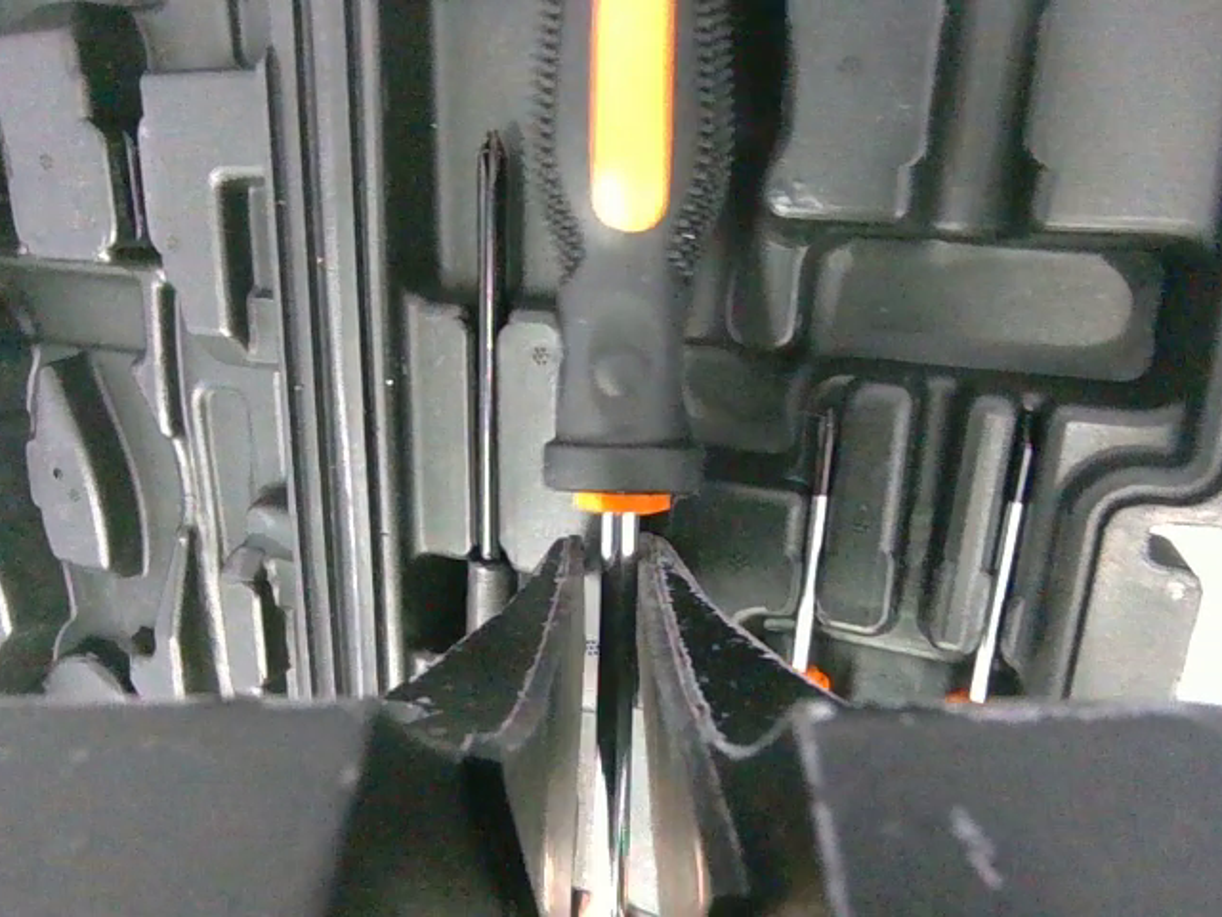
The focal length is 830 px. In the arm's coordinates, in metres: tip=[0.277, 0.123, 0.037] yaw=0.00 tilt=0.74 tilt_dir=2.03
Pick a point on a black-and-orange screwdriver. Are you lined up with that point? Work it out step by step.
Black-and-orange screwdriver: at (632, 81)
Going straight down, the gripper lands at: (622, 549)
Gap right in the image ≈ 0.012 m
Gap up in the image ≈ 0.075 m
Image right, in the arm's axes = (cos(yaw), sin(yaw)) = (cos(0.00), sin(0.00)) = (1.000, 0.000)
Image up, in the arm's axes = (-sin(yaw), cos(yaw)) = (0.000, 1.000)
Move = gap right × image right + gap up × image up = 0.012 × (1.000, 0.000) + 0.075 × (0.000, 1.000) = (0.012, 0.075) m
Target = tip + move = (0.277, 0.123) + (0.012, 0.075) = (0.289, 0.198) m
Distance to move = √(0.012² + 0.075²) = 0.076 m
Lined up (within 0.02 m)? 0.076 ≥ 0.02, so no
